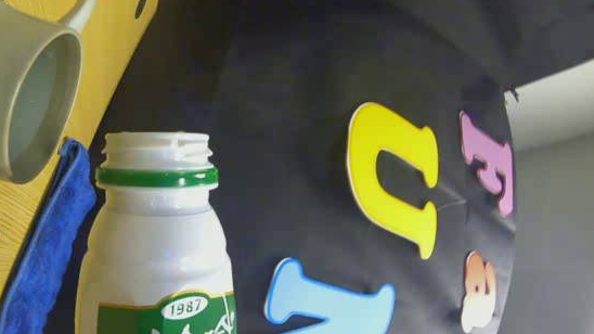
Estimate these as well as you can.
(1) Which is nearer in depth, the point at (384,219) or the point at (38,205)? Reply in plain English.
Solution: Looks like the point at (38,205).
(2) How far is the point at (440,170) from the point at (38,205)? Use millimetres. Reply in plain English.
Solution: Somewhere around 720mm.
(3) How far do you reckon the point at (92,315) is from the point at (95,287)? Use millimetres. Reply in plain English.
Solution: Close to 9mm.
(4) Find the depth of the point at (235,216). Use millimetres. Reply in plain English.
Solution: Its depth is about 449mm.
